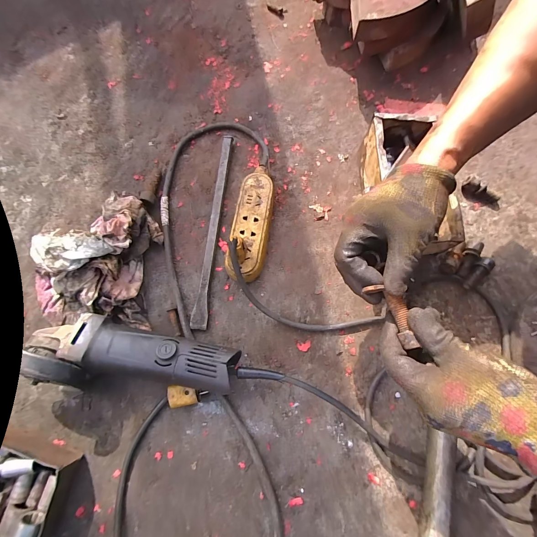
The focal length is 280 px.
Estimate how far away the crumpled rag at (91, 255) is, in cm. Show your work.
Opposite edges: (129, 195), (130, 326)
Actual size ≈ 19.1 cm
Size in pixels = √((130 − 129)² + (326 − 195)²) = 131 px
Depth = focal length × actual size / size in pixels = 280 × 19.1 / 131 = 40.8 cm
